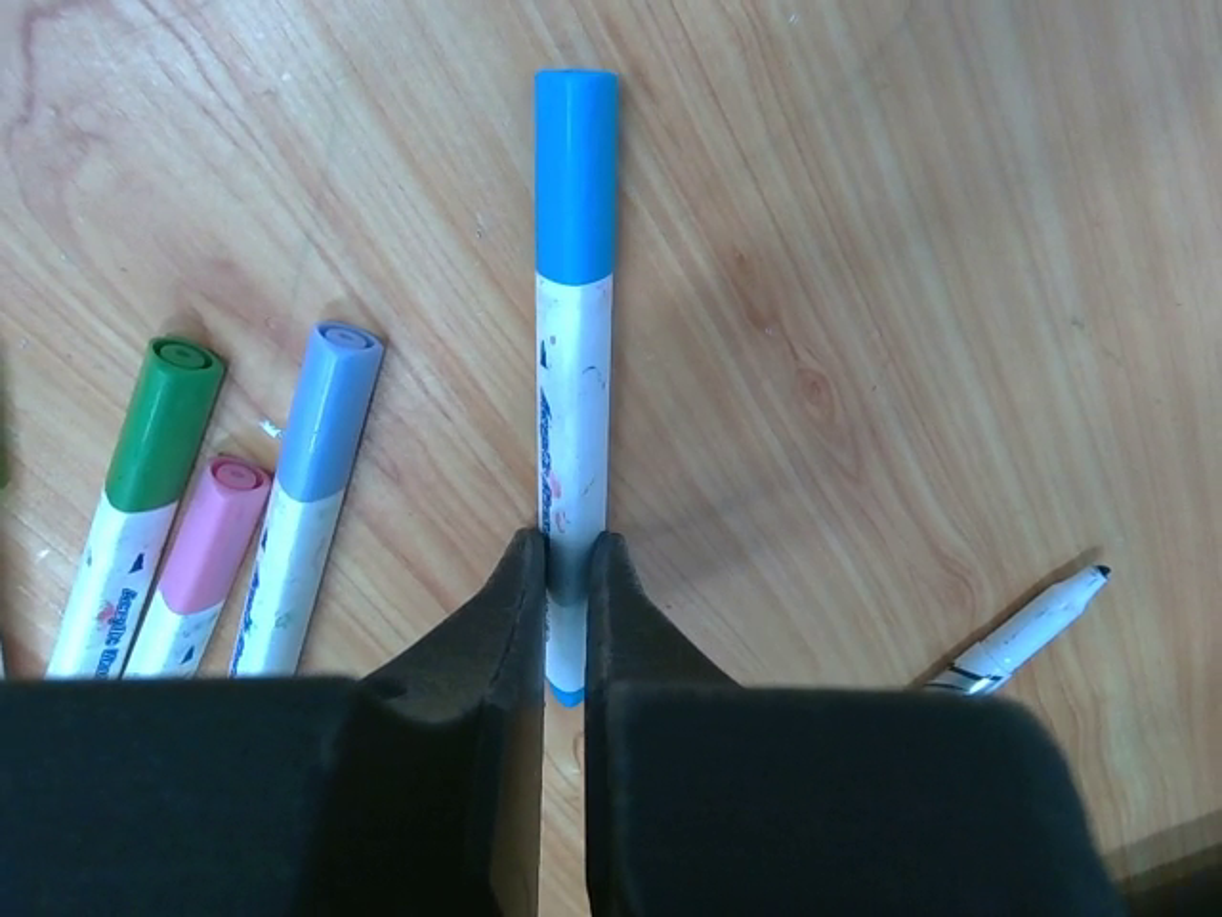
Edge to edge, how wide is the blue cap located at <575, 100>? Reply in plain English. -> From the image, the width of the blue cap located at <575, 100> is estimated at 1.2 centimeters.
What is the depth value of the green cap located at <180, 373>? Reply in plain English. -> The green cap located at <180, 373> sits 12.3 centimeters from the camera.
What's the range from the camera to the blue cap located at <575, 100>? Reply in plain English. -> The camera is separated from the blue cap located at <575, 100> by 10.5 centimeters.
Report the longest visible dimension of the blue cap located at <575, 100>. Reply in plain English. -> In the real world, the longest dimension of the blue cap located at <575, 100> is about 3.0 centimeters.
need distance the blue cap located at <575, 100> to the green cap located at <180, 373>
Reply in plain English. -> The segment joining the blue cap located at <575, 100> and the green cap located at <180, 373> has a length of 7.8 centimeters.
